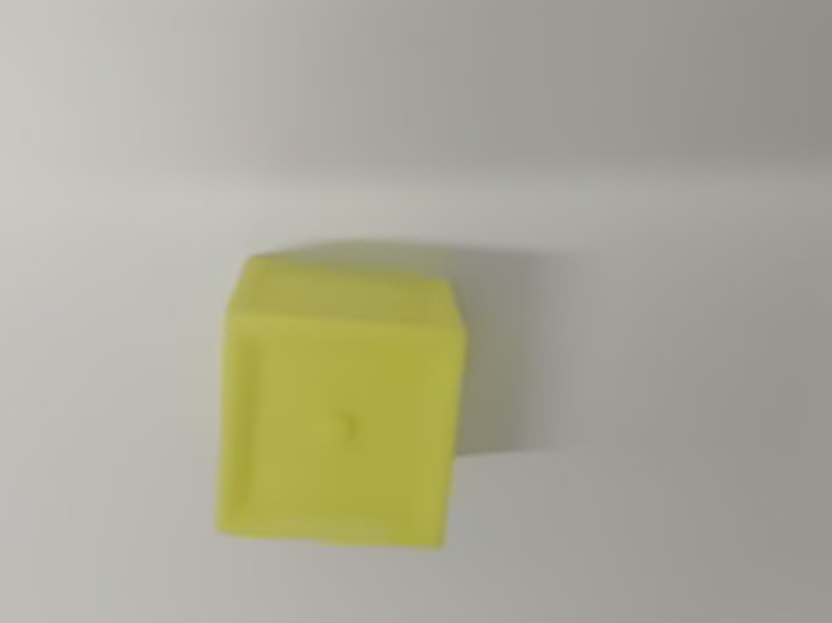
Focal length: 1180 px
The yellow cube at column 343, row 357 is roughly 5.2 centimetres across.
